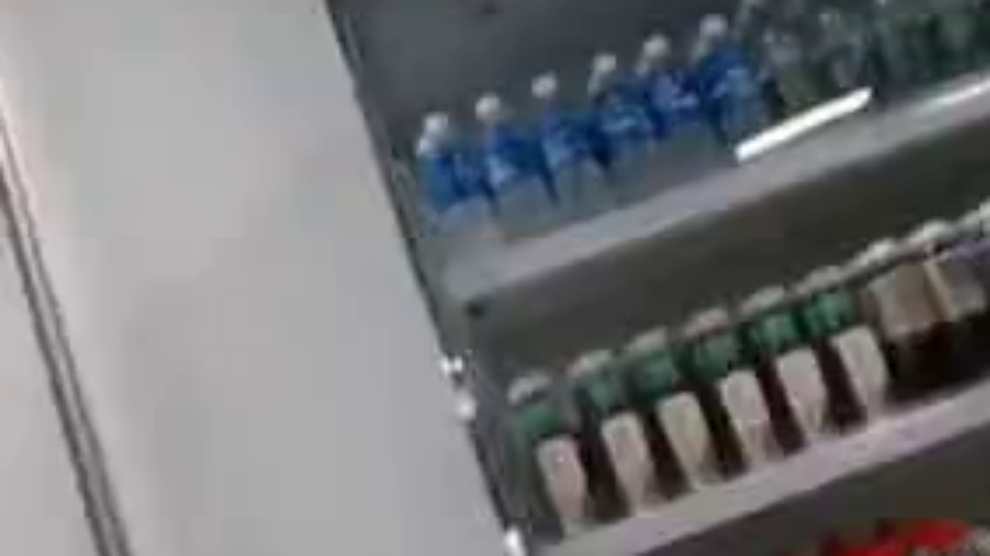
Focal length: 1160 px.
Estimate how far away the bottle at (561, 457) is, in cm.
131.9
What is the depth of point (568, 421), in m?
1.307
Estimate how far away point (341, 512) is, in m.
1.839
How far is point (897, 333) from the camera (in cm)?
131.8
